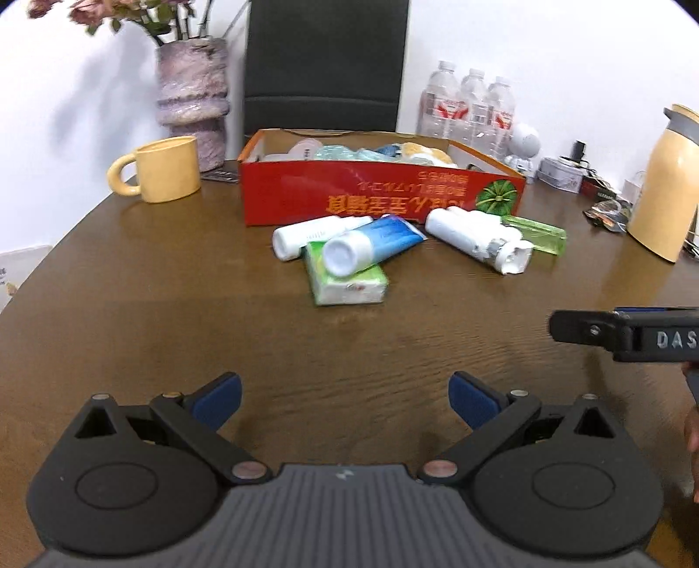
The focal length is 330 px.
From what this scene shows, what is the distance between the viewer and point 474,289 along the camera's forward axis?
10.24 inches

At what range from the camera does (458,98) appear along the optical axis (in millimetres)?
527

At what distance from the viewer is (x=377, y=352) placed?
199 mm

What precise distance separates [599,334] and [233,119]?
24.70 inches

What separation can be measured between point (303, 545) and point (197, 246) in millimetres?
297

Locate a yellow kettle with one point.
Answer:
[669, 188]

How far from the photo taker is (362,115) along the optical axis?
1.532 feet

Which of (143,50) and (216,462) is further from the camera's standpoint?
(143,50)

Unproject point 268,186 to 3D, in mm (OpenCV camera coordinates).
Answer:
(-75, -104, 297)

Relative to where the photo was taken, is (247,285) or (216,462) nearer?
(216,462)

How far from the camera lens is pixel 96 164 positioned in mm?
511

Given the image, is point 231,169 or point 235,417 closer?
point 235,417

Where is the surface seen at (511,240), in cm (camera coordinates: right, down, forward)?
(15.7, -5.2, 28.0)

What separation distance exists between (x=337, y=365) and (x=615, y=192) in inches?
36.44

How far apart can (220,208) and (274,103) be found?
209mm

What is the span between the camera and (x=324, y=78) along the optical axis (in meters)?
0.423

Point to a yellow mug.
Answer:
(162,168)

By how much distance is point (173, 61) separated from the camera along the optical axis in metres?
0.352

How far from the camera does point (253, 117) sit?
44.4cm

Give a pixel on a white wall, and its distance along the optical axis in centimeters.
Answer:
[524,53], 49.5 centimeters
